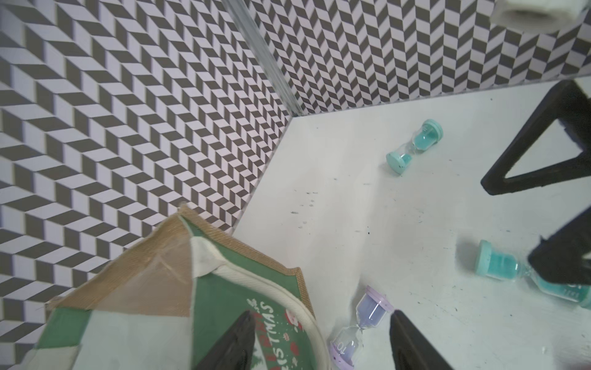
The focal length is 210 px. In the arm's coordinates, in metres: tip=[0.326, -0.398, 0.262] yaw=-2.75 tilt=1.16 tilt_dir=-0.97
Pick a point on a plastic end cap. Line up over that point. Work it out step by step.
Plastic end cap: at (483, 261)
Spot straight below the gripper: (388, 343)
Gap right in the picture ≈ 0.134 m
Gap up in the picture ≈ 0.075 m
Picture right, in the arm's axes = (cos(yaw), sin(yaw)) = (cos(-2.75), sin(-2.75)) = (-0.924, -0.382)
Picture up, in the arm's axes = (-sin(yaw), cos(yaw)) = (0.382, -0.924)
Move = gap right × picture right + gap up × picture up = 0.134 × (-0.924, -0.382) + 0.075 × (0.382, -0.924) = (-0.095, -0.120) m
Goal = tip + move = (0.326, -0.398) + (-0.095, -0.120) = (0.231, -0.518) m
Distance to move = √((-0.095)² + (-0.120)²) = 0.153 m
Lined up to begin with (within 0.02 m)? 0.153 ≥ 0.02, so no
